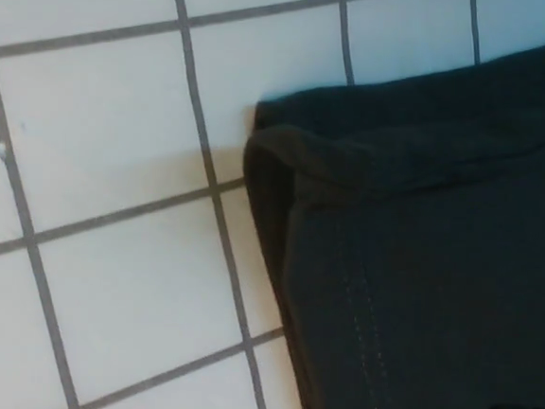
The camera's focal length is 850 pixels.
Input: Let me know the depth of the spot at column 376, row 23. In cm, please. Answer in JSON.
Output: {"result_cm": 23.2}
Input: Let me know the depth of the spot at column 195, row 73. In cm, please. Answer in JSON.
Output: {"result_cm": 20.2}
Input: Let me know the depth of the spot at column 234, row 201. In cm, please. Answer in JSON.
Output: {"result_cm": 20.7}
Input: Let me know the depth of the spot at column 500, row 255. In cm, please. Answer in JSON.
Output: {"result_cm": 25.9}
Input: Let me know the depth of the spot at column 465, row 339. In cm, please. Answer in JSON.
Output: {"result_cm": 25.2}
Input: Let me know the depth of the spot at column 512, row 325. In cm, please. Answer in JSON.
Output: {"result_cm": 26.2}
